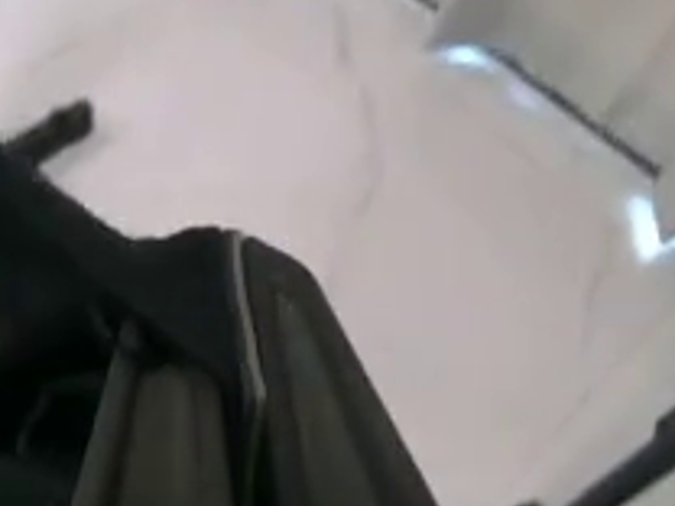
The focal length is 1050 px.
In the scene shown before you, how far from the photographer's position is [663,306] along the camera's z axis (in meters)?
1.49

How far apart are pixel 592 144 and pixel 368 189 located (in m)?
0.38

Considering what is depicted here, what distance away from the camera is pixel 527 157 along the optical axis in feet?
5.17

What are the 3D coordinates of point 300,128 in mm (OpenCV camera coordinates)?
(-57, -170, 1469)

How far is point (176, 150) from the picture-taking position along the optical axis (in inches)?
54.15

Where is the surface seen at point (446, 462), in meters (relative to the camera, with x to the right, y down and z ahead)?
(0.118, 0.239, 1.232)

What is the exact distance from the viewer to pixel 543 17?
5.300ft

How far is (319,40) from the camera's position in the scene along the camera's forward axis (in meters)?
1.58

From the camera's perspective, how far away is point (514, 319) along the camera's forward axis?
139.4 centimetres

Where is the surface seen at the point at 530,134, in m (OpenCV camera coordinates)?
(0.267, -0.169, 1.608)

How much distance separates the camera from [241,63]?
4.945 ft

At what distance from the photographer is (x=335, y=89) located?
1539 mm

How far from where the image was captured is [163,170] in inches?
53.12
